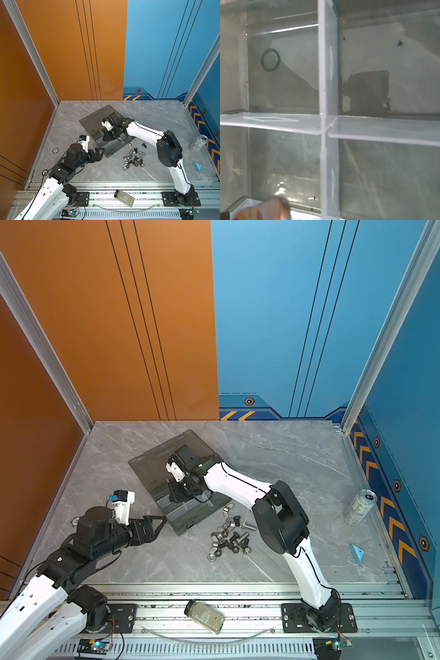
<question>What's the range from the camera to the containers located at (324,95) in millimeters?</question>
<answer>105</answer>
<question>What's the camera's distance to the surface at (303,183) in millimeters?</question>
<answer>166</answer>
<question>How far off is the surface at (232,91) from whoever took this picture in millimeters?</question>
<answer>149</answer>
<question>depth of the surface at (263,196)
In millimeters, please.</question>
<answer>172</answer>
<question>Can you tell how far the surface at (299,58) is from the camera in millimeters?</question>
<answer>161</answer>
